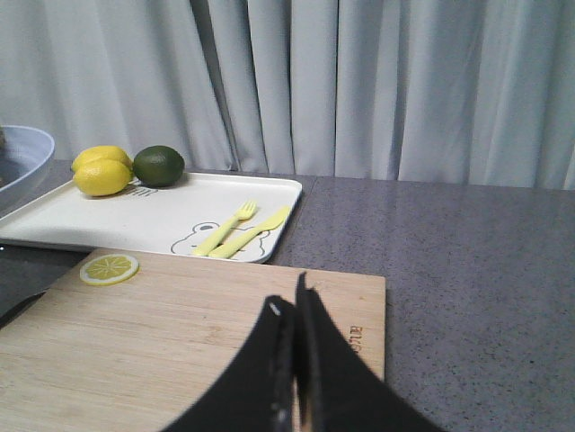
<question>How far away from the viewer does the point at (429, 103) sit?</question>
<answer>69 cm</answer>
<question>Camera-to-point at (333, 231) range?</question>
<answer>58 cm</answer>
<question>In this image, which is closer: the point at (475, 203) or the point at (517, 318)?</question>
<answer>the point at (517, 318)</answer>
